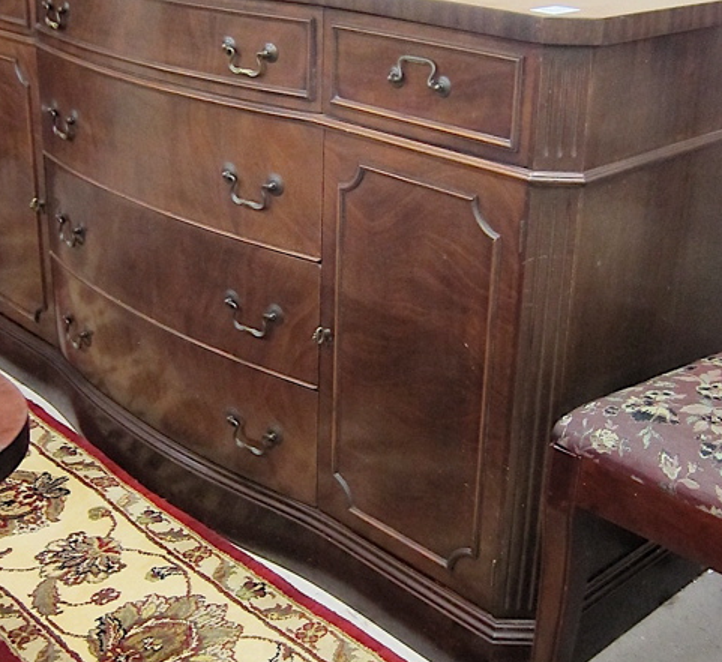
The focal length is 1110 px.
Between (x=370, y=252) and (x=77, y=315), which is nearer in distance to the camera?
(x=370, y=252)

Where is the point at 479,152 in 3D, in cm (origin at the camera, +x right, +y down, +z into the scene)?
(15, -22, 136)

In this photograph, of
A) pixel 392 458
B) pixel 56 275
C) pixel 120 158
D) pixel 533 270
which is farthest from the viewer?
pixel 56 275

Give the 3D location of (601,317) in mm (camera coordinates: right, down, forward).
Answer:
(316, -18, 1458)

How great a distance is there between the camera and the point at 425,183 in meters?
1.44

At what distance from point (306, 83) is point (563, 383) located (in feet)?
1.78

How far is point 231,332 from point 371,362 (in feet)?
1.00

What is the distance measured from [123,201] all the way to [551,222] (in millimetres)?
883

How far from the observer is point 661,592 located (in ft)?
5.81

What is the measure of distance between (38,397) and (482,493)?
1267 mm

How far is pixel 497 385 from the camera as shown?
4.72 ft

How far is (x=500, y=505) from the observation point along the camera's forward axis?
1490 millimetres

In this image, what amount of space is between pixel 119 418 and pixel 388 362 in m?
0.75

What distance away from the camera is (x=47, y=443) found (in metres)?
2.23

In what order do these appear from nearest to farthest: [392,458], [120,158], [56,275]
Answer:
1. [392,458]
2. [120,158]
3. [56,275]

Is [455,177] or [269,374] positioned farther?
[269,374]

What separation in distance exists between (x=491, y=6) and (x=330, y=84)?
0.98 feet

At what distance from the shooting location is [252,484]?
1871mm

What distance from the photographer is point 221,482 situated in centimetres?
191

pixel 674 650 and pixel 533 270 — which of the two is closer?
pixel 533 270

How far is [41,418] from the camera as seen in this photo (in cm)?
233

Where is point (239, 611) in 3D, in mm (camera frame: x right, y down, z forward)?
(-189, 437, 1738)

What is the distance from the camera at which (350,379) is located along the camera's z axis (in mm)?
1641
